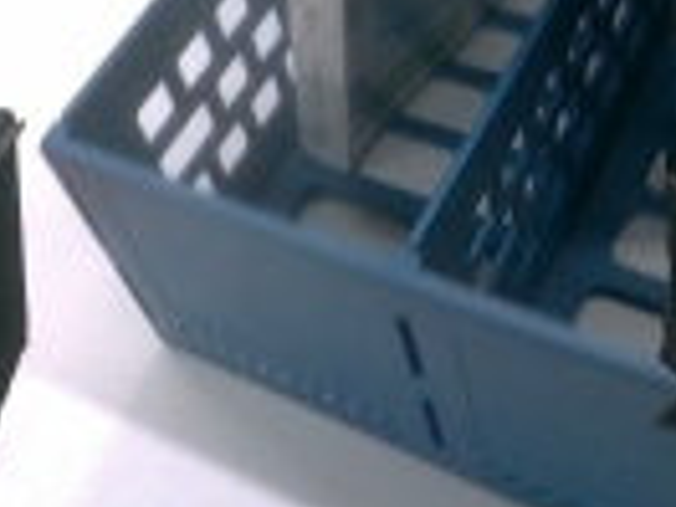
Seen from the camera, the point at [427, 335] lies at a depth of 0.209 metres.
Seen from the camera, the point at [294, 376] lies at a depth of 0.270 metres.
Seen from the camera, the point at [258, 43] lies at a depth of 0.298 metres.
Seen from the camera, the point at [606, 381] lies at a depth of 0.188 metres.
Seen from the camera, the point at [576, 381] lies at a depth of 0.194 metres.
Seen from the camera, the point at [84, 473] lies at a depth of 0.288 metres.
